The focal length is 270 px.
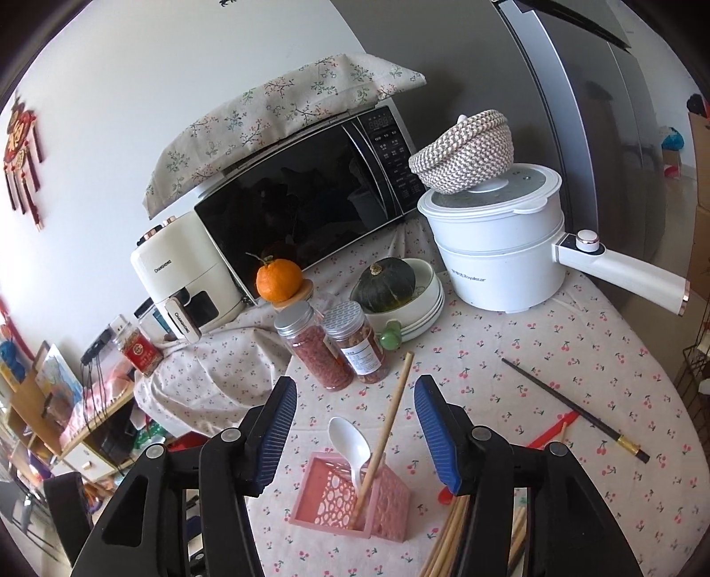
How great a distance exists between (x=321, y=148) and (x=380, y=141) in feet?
0.40

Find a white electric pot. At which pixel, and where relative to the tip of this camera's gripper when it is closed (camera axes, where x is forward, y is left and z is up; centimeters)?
[497, 249], offset (18.2, -17.9, 11.7)

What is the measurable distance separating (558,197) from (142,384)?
100.8 centimetres

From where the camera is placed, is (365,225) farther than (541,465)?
Yes

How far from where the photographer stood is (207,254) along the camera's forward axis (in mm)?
563

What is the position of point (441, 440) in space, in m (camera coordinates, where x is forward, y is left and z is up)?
(0.079, -0.027, -0.042)

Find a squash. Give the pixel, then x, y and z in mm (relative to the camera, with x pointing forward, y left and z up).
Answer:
(391, 284), at (416, -52, 42)

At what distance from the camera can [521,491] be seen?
19.1 centimetres

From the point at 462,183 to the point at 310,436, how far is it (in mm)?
418

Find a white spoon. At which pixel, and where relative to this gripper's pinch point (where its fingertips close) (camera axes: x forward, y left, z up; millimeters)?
(351, 444), offset (73, 6, -70)

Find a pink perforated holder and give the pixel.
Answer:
(351, 502)

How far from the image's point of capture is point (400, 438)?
1.024 ft

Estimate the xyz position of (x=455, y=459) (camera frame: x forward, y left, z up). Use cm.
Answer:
(6.8, -2.8, -4.3)

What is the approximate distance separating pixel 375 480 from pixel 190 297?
0.57 m

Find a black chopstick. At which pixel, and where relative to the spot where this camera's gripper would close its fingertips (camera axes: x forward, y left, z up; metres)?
(573, 409), offset (0.092, -0.241, -0.072)

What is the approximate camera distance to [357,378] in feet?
1.40

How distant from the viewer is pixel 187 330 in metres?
0.53

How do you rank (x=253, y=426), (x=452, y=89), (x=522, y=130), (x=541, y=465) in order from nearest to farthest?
(x=541, y=465) → (x=253, y=426) → (x=522, y=130) → (x=452, y=89)

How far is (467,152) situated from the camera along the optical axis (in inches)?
11.23

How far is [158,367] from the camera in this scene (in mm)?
599

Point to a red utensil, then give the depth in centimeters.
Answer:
(555,428), 22.1 centimeters

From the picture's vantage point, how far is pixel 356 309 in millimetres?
360

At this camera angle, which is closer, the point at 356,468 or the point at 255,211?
the point at 356,468
